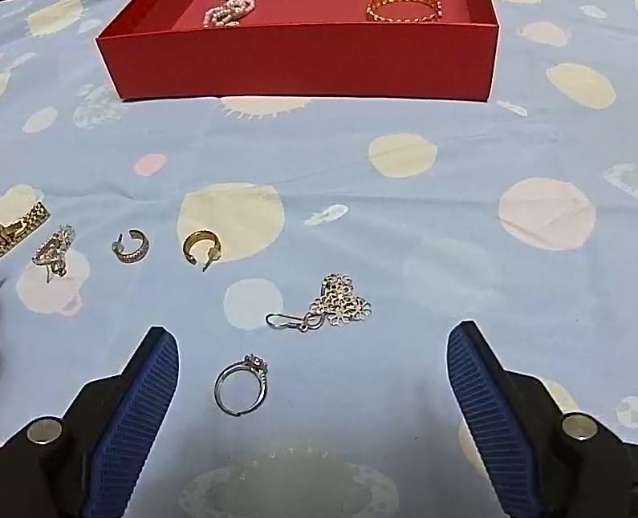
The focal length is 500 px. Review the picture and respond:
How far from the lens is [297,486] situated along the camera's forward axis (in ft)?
0.522

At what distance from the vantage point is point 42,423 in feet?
0.251

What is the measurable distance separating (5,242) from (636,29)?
1.523 ft

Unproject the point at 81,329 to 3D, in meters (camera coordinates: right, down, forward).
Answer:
(-0.107, 0.034, 0.204)

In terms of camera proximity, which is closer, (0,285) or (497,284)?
(497,284)

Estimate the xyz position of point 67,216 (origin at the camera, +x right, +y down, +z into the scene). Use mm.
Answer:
(-139, -21, 247)

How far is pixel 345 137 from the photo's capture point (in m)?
0.257

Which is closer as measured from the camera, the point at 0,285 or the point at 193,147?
the point at 0,285

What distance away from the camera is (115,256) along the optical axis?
0.745ft

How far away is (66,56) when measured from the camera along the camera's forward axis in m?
0.355

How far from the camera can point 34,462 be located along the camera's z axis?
0.068m

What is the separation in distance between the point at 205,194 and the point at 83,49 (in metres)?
0.233

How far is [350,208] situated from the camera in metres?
0.228

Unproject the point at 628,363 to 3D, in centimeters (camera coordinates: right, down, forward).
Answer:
(12.2, 4.5, 16.6)

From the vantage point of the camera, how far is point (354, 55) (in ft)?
0.825

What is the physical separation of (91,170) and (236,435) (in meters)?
0.182

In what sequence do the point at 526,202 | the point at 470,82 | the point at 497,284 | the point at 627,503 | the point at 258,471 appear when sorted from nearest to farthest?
the point at 627,503, the point at 258,471, the point at 497,284, the point at 526,202, the point at 470,82

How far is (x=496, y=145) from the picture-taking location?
0.242 meters

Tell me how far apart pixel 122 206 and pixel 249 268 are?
0.281 ft

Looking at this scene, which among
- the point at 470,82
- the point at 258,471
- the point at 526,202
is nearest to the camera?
the point at 258,471

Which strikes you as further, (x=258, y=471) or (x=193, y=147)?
(x=193, y=147)

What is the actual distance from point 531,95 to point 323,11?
0.176 meters

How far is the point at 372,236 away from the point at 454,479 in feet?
0.362
